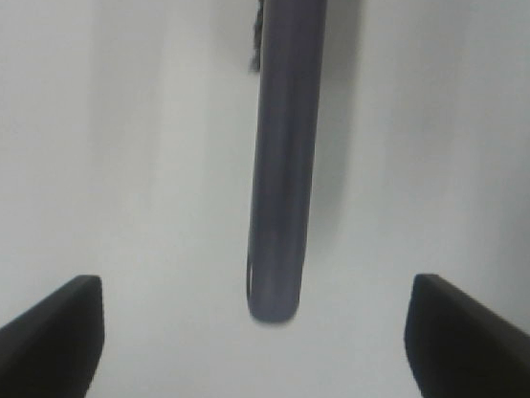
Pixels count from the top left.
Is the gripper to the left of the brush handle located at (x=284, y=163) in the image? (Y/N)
Y.
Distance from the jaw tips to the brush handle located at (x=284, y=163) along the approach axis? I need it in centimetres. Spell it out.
Ten centimetres.
